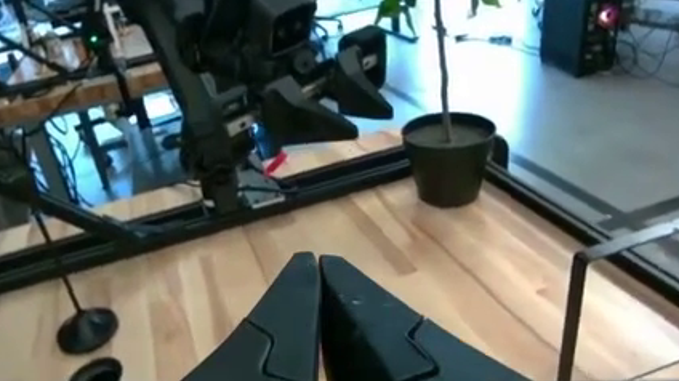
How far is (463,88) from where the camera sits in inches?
138.88

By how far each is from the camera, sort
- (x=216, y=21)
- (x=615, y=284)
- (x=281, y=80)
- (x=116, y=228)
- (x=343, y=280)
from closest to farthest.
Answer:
1. (x=343, y=280)
2. (x=281, y=80)
3. (x=216, y=21)
4. (x=615, y=284)
5. (x=116, y=228)

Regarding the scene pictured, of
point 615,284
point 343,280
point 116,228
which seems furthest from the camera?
point 116,228

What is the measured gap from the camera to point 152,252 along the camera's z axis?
69.6 cm

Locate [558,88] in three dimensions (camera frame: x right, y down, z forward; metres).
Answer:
(1.310, -0.618, 3.313)

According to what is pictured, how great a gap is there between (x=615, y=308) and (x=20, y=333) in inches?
25.43

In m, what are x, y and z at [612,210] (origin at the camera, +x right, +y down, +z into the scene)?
(1.056, 0.078, 2.155)

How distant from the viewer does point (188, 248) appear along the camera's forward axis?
693mm

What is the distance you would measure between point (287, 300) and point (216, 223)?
660 millimetres

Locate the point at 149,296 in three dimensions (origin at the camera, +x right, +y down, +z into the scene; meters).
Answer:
(-0.232, 0.130, 0.609)

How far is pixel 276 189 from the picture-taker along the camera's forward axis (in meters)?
0.754

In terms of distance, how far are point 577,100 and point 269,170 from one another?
2.780 m

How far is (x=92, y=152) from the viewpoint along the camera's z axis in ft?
8.975

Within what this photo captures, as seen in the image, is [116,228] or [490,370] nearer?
[490,370]

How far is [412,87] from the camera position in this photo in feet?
11.959

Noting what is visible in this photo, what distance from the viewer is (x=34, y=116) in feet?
4.855

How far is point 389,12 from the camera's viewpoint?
0.619 meters

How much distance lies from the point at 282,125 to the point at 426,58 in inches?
154.83

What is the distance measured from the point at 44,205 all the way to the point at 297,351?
65.7 centimetres

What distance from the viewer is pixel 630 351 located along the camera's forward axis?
0.489 meters

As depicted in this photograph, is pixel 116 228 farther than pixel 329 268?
Yes

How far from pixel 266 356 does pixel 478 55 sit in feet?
14.131

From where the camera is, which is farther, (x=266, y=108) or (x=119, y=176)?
(x=119, y=176)
